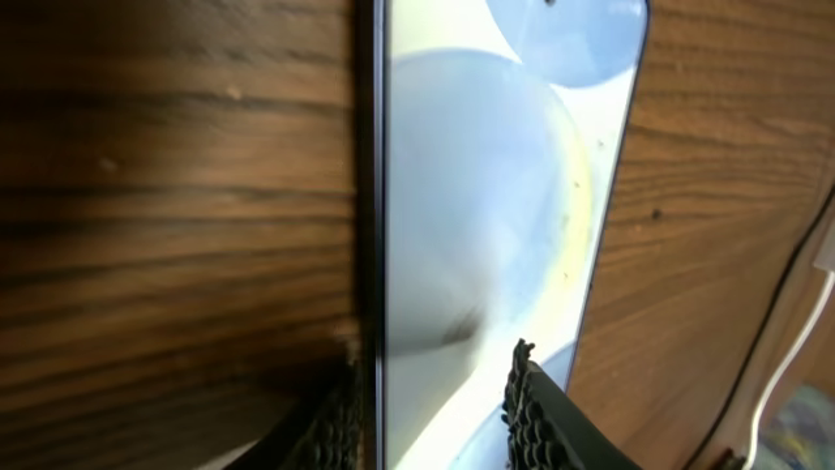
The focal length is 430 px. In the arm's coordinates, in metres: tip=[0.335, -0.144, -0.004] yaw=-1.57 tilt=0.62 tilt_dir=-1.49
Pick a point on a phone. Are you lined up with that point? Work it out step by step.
Phone: at (493, 106)
Where the gripper would land, going straight down: (399, 370)
Error right in the image ≈ 0.023 m
Error up in the image ≈ 0.059 m
Image right, in the arm's axes = (cos(yaw), sin(yaw)) = (cos(-1.57), sin(-1.57)) = (0.001, -1.000)
Image up, in the arm's axes = (-sin(yaw), cos(yaw)) = (1.000, 0.001)
Move = error right * image right + error up * image up = 0.023 * (0.001, -1.000) + 0.059 * (1.000, 0.001) = (0.059, -0.023) m
New position = tip + move = (0.335, -0.144) + (0.059, -0.023) = (0.394, -0.167) m
Length of the move = sqrt(0.059^2 + (-0.023)^2) = 0.063 m
Lined up (within 0.02 m)? 0.063 >= 0.02, so no
